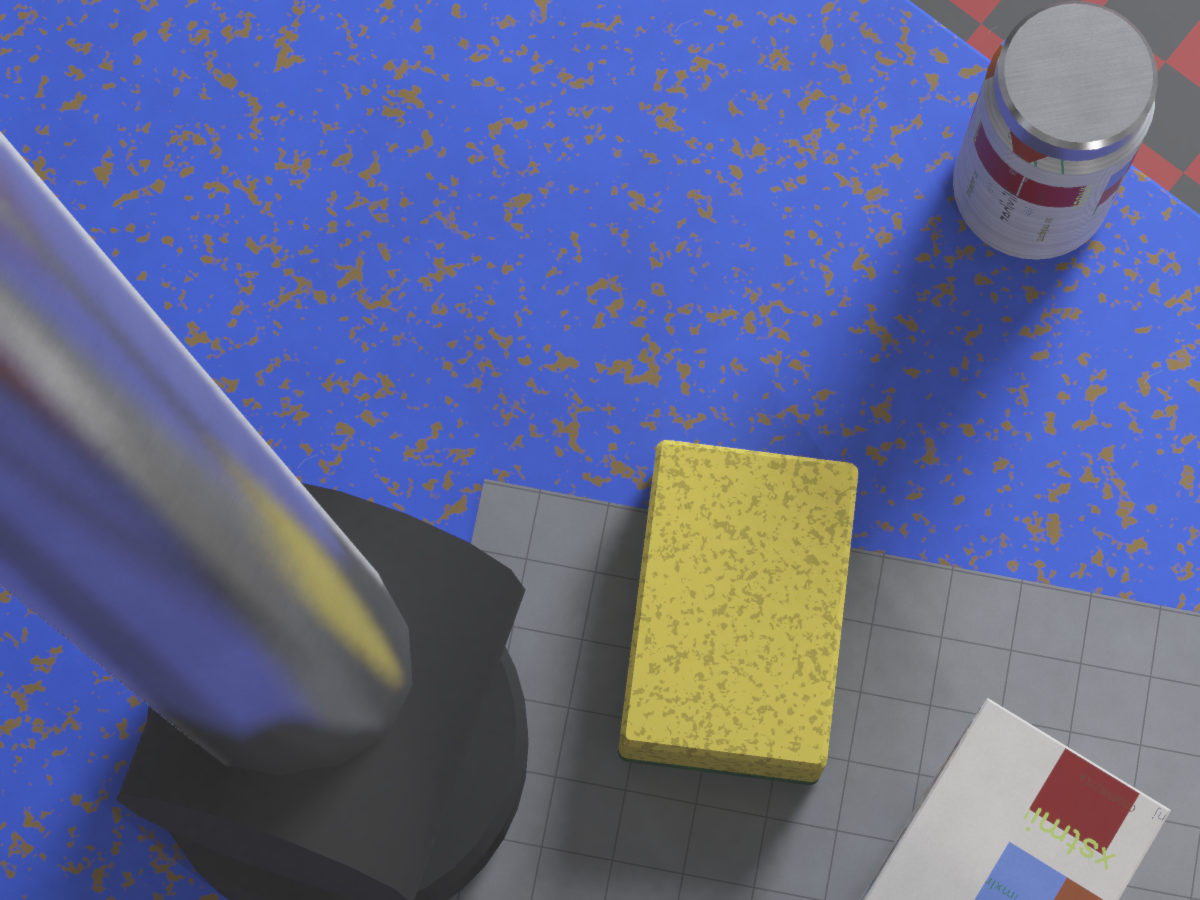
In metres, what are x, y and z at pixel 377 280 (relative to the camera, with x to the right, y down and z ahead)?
(-0.085, -0.064, 1.236)

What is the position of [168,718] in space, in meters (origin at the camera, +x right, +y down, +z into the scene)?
(-0.129, 0.081, 0.975)

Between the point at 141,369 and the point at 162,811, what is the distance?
30.1 centimetres

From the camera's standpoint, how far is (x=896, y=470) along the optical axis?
3.999ft

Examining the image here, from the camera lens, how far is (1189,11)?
7.434 ft

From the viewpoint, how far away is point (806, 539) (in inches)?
46.26

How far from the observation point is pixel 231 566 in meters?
0.880

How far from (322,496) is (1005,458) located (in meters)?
0.294

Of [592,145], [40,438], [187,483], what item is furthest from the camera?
[592,145]

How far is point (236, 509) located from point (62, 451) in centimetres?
10.3

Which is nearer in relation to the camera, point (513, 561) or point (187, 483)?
point (187, 483)

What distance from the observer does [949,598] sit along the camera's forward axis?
1206 mm

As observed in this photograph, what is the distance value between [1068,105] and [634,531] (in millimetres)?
227

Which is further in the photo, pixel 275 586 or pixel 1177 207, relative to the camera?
pixel 1177 207

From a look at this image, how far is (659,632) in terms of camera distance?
116.5cm

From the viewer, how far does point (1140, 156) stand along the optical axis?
2.236 m

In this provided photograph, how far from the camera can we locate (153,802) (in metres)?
1.046
